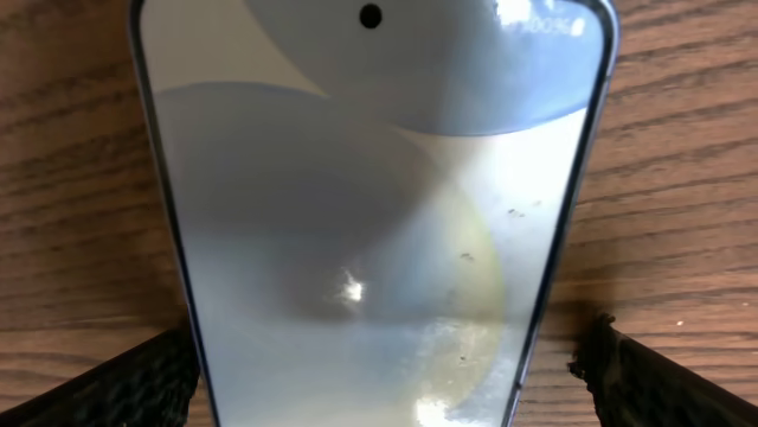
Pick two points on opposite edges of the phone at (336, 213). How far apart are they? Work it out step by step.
Real span ≈ 7.9 cm
Edge pixels: (168, 213), (570, 213)
Span in the image = 570 - 168 = 402 px
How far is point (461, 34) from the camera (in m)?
0.061
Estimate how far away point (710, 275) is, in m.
0.087
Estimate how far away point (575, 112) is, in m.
0.066
